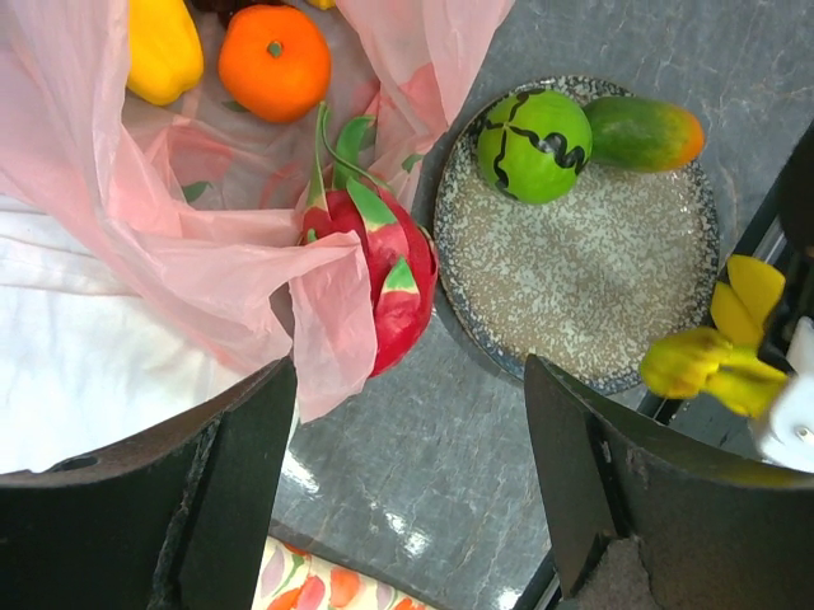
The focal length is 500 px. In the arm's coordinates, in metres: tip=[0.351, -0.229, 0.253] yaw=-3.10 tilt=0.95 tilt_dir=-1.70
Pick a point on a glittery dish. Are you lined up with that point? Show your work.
Glittery dish: pixel (580, 278)
Where the gripper would land if it went straight down: (354, 352)
Offset right in the picture ≈ 0.205 m
Offset up in the picture ≈ 0.057 m
Picture right, in the arm's axes = (cos(yaw), sin(yaw)) = (cos(-3.10), sin(-3.10)) = (-0.999, -0.042)
Picture up, in the arm's axes = (-sin(yaw), cos(yaw)) = (0.042, -0.999)
Move = offset right × picture right + offset up × picture up = 0.205 × (-0.999, -0.042) + 0.057 × (0.042, -0.999) = (-0.202, -0.066) m
New position = tip + move = (0.351, -0.229) + (-0.202, -0.066) = (0.149, -0.295) m
Distance to move = √((-0.202)² + (-0.066)²) = 0.213 m
Lined up (within 0.02 m)? 0.213 ≥ 0.02, so no
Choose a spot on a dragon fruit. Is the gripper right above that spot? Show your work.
Dragon fruit: pixel (360, 203)
Where the gripper would land if it went straight down: (354, 352)
Offset right in the picture ≈ 0.005 m
Offset up in the picture ≈ 0.091 m
Picture right, in the arm's axes = (cos(yaw), sin(yaw)) = (cos(-3.10), sin(-3.10)) = (-0.999, -0.042)
Picture up, in the arm's axes = (-sin(yaw), cos(yaw)) = (0.042, -0.999)
Move = offset right × picture right + offset up × picture up = 0.005 × (-0.999, -0.042) + 0.091 × (0.042, -0.999) = (-0.001, -0.091) m
New position = tip + move = (0.351, -0.229) + (-0.001, -0.091) = (0.350, -0.320) m
Distance to move = √((-0.001)² + (-0.091)²) = 0.091 m
Lined up (within 0.02 m)? 0.091 ≥ 0.02, so no
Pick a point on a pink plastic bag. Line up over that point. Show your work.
Pink plastic bag: pixel (219, 253)
Where the gripper would land if it went straight down: (354, 352)
Offset right in the picture ≈ -0.068 m
Offset up in the picture ≈ 0.048 m
Picture right, in the arm's axes = (cos(yaw), sin(yaw)) = (cos(-3.10), sin(-3.10)) = (-0.999, -0.042)
Picture up, in the arm's axes = (-sin(yaw), cos(yaw)) = (0.042, -0.999)
Move = offset right × picture right + offset up × picture up = -0.068 × (-0.999, -0.042) + 0.048 × (0.042, -0.999) = (0.070, -0.045) m
New position = tip + move = (0.351, -0.229) + (0.070, -0.045) = (0.421, -0.274) m
Distance to move = √(0.070² + (-0.045)²) = 0.083 m
Already lined up (within 0.02 m)? 0.083 ≥ 0.02, so no
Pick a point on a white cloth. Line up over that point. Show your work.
White cloth: pixel (94, 369)
Where the gripper would land if it went straight down: (354, 352)
Offset right in the picture ≈ -0.155 m
Offset up in the picture ≈ -0.010 m
Picture right, in the arm's axes = (cos(yaw), sin(yaw)) = (cos(-3.10), sin(-3.10)) = (-0.999, -0.042)
Picture up, in the arm's axes = (-sin(yaw), cos(yaw)) = (0.042, -0.999)
Move = offset right × picture right + offset up × picture up = -0.155 × (-0.999, -0.042) + (-0.010) × (0.042, -0.999) = (0.154, 0.017) m
New position = tip + move = (0.351, -0.229) + (0.154, 0.017) = (0.505, -0.212) m
Distance to move = √(0.154² + 0.017²) = 0.155 m
Already lined up (within 0.02 m)? 0.155 ≥ 0.02, so no
